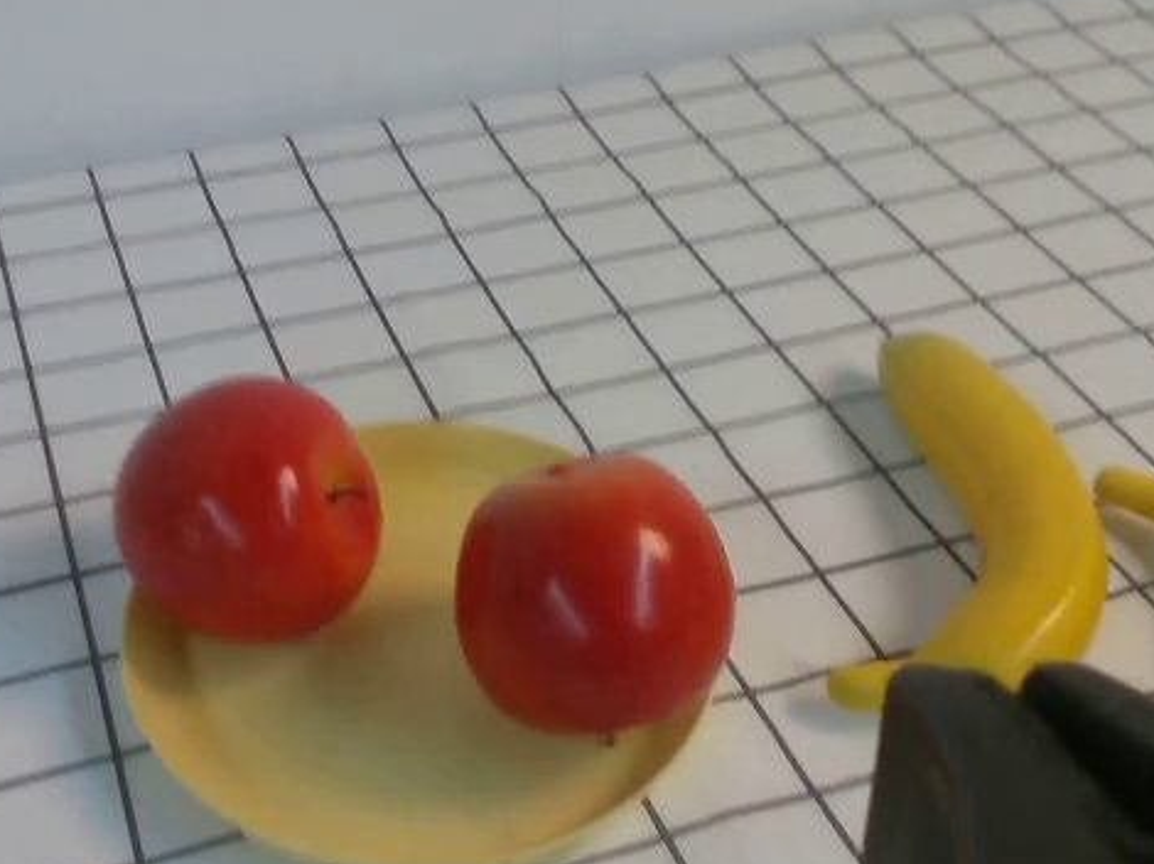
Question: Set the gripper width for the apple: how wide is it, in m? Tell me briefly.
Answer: 0.080 m

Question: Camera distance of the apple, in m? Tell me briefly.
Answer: Estimated at 0.424 m.

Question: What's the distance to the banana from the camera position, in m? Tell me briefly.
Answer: Roughly 0.466 m.

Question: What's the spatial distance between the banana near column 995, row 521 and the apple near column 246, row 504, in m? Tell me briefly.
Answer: Approximately 0.233 m.

